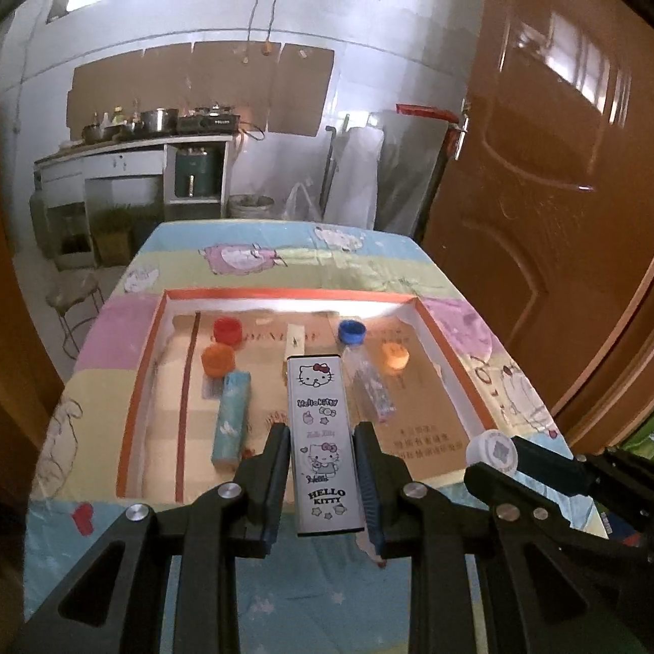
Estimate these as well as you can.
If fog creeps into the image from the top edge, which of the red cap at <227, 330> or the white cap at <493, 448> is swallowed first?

the red cap

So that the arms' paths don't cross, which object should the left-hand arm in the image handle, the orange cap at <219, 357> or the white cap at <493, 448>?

the orange cap

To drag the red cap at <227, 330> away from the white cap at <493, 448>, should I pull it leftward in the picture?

yes

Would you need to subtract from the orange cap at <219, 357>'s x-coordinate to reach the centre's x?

no

